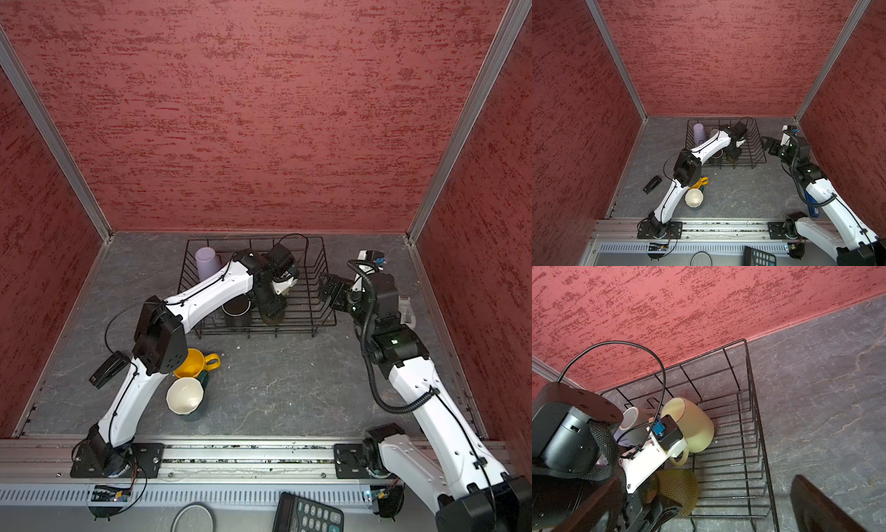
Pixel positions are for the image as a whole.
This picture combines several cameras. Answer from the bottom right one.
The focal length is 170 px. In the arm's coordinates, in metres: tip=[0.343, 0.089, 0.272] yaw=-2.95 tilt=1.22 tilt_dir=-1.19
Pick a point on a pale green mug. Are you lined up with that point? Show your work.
Pale green mug: at (696, 429)
Spot straight below the gripper: (781, 527)
Error right in the image ≈ -0.104 m
Error up in the image ≈ 0.136 m
Image right, in the arm's axes = (cos(yaw), sin(yaw)) = (cos(-2.95), sin(-2.95)) = (-0.982, -0.190)
Image up, in the arm's axes = (-sin(yaw), cos(yaw)) = (0.190, -0.982)
Move = error right · image right + error up · image up = -0.104 · (-0.982, -0.190) + 0.136 · (0.190, -0.982) = (0.128, -0.114) m
Goal = tip + move = (0.343, 0.089) + (0.128, -0.114) = (0.471, -0.025) m
Length of the move = √(0.128² + (-0.114)²) = 0.171 m
Lined up (within 0.02 m)? 0.171 ≥ 0.02, so no
